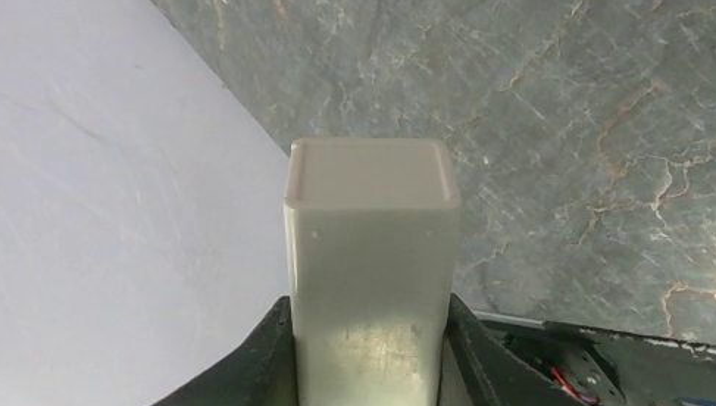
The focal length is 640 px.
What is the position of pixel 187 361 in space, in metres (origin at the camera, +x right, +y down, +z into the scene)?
(-0.209, 0.195, 0.780)

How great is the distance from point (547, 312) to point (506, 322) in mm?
81

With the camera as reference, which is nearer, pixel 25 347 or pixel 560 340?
pixel 560 340

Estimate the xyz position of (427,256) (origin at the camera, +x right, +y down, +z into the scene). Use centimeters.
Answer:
(1.2, 0.9, 10.7)

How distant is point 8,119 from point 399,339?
2.464ft

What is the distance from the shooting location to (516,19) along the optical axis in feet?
1.01

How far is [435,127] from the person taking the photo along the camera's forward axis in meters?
0.44

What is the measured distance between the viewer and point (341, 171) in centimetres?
11.2

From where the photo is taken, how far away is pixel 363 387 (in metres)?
0.12

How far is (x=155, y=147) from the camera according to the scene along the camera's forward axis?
0.79 meters

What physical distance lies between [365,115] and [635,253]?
23.9 centimetres

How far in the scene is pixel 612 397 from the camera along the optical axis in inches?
20.19

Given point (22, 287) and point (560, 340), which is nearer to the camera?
point (560, 340)

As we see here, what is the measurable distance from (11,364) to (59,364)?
0.05 metres

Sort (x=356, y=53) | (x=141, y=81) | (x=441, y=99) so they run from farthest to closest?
(x=141, y=81) > (x=356, y=53) > (x=441, y=99)

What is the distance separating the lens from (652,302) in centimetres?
39.1

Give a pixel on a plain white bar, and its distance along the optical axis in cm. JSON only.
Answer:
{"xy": [372, 262], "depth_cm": 10.8}

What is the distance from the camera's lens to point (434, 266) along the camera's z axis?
10.9cm
